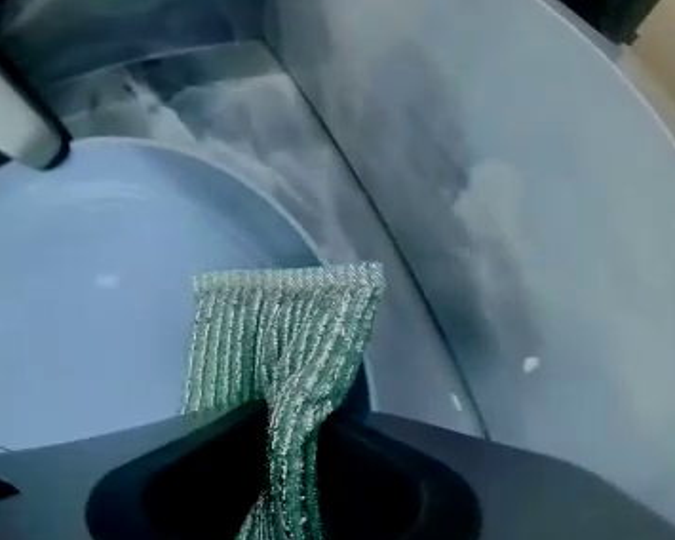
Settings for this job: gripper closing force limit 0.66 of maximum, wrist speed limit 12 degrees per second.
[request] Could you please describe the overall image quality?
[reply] Slightly blurry, with a bluish tint.
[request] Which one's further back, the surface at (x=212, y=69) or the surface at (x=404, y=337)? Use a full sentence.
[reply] Of the pair the surface at (x=212, y=69) and the surface at (x=404, y=337), the one farther out is the surface at (x=212, y=69).
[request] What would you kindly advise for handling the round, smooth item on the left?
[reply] Please hold it gently but securely by its rim, as it could be slippery.
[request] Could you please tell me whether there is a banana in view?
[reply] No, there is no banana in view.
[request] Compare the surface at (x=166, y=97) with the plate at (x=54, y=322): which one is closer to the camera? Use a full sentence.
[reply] Looking at the surface at (x=166, y=97) and the plate at (x=54, y=322), the camera sits closer to the plate at (x=54, y=322).
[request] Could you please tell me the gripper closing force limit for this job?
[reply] The gripper closing force limit is 0.66 of maximum.
